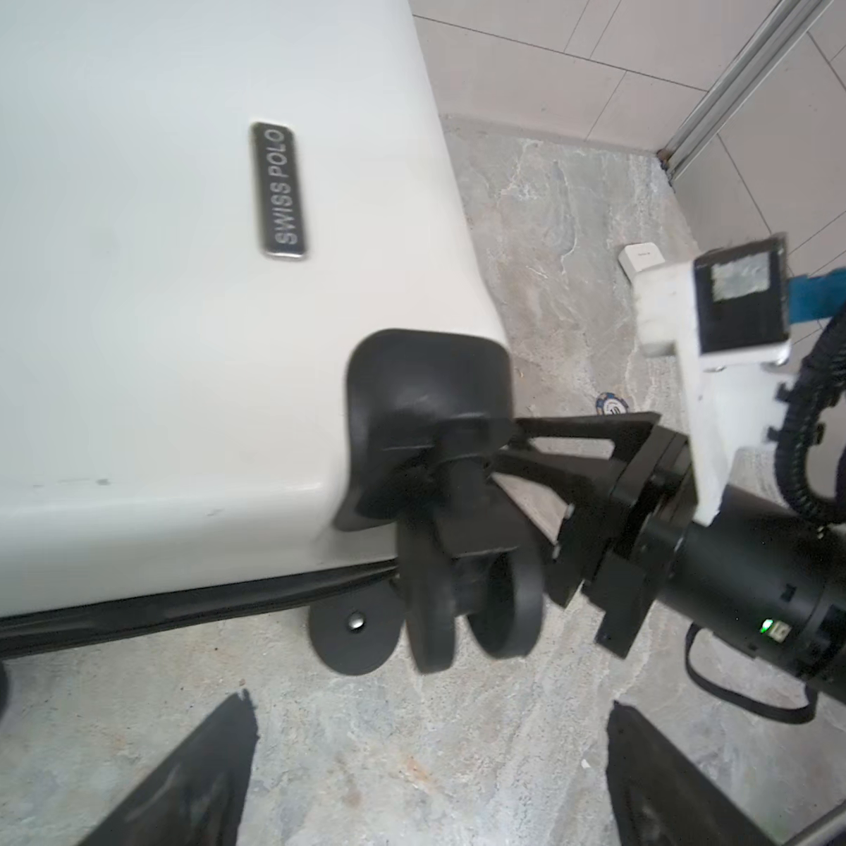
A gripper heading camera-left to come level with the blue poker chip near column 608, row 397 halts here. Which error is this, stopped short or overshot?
overshot
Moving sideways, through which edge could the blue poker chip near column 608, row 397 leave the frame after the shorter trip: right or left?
right
